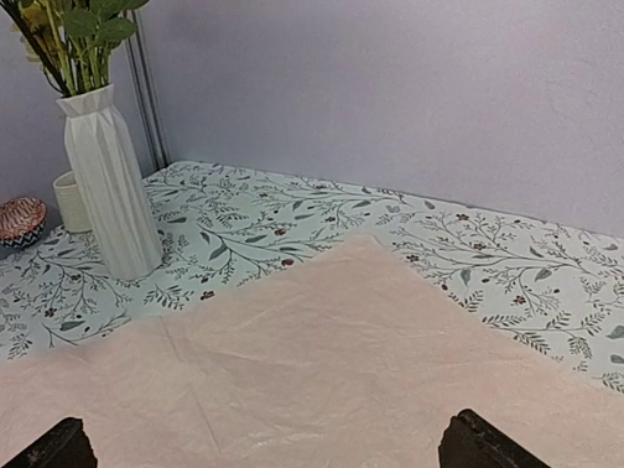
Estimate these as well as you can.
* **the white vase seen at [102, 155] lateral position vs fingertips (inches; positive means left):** 7.0
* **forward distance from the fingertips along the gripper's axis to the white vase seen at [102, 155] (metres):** 0.376
